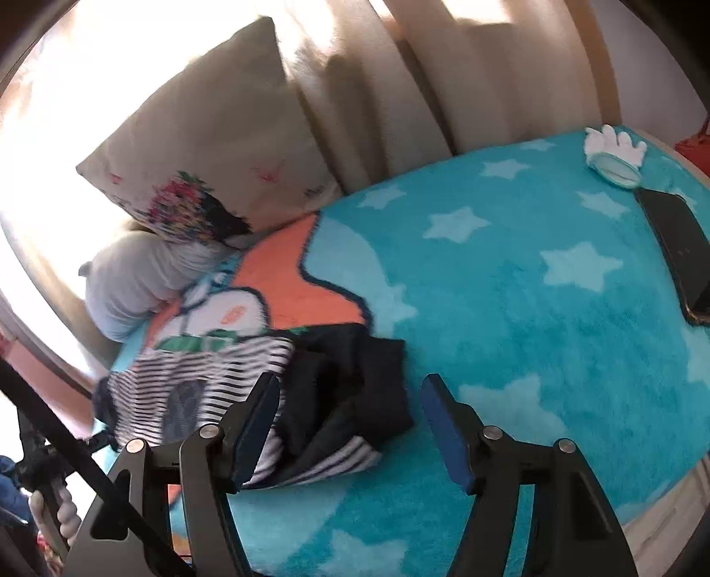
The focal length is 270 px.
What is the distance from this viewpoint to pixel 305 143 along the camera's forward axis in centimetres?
29.0

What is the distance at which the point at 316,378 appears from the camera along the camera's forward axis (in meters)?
0.140

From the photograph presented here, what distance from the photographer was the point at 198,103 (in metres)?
0.198

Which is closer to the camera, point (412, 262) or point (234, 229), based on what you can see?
point (412, 262)

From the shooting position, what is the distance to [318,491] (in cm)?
12.8

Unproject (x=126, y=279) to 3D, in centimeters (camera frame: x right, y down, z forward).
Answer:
(-41.1, -4.6, 37.3)

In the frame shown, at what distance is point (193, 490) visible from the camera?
0.153 ft

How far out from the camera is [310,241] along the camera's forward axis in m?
0.318

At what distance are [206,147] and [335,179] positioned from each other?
0.191 meters

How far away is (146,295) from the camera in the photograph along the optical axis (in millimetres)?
406

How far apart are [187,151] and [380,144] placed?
0.254m

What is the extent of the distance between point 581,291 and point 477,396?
0.097m

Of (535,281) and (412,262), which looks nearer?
(535,281)

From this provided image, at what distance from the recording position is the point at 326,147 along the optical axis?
1.062 ft

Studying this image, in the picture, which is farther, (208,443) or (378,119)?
(378,119)

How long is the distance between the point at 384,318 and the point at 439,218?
11.9 cm

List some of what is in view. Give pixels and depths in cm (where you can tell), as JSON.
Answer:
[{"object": "flowered pillow", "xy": [199, 155], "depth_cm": 24.8}, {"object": "turquoise blanket", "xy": [532, 310], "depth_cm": 13.9}, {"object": "grey cushion", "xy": [142, 279], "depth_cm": 38.4}, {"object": "pants", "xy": [341, 391]}, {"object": "phone", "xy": [679, 253]}, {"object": "white glove", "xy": [614, 148]}]

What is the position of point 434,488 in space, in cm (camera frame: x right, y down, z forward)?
(4.0, 8.9, 10.5)
